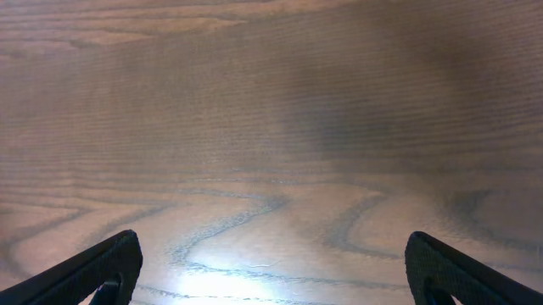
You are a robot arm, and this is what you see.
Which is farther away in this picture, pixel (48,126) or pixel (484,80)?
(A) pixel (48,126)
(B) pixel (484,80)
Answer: (A) pixel (48,126)
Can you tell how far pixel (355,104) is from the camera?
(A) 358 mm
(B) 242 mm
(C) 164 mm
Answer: (B) 242 mm
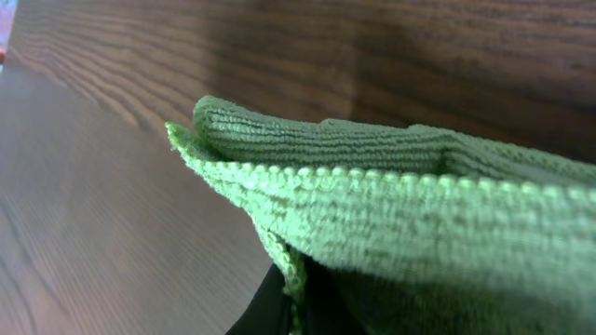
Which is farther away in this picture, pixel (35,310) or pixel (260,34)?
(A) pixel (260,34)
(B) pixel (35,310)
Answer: (B) pixel (35,310)
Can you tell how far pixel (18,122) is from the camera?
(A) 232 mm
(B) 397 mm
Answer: (B) 397 mm
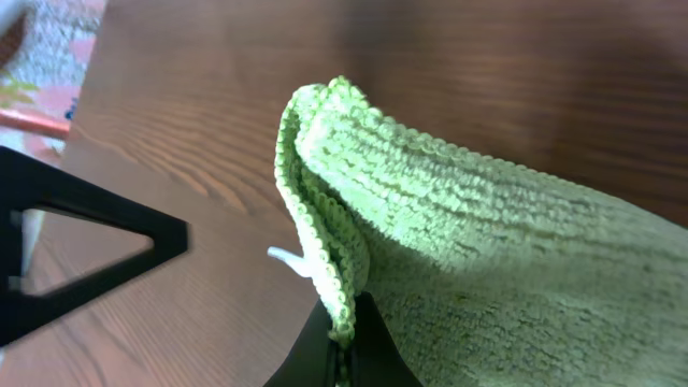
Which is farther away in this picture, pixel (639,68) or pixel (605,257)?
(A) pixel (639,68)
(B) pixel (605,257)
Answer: (A) pixel (639,68)
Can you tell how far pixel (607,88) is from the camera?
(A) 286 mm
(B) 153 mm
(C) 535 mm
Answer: (B) 153 mm
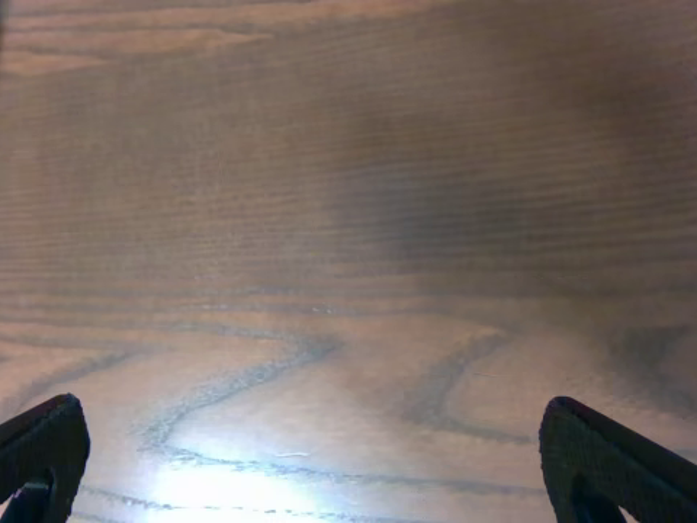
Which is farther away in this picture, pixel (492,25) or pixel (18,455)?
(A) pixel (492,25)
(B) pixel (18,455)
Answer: (A) pixel (492,25)
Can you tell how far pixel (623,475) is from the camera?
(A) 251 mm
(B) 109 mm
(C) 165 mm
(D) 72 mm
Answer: (D) 72 mm
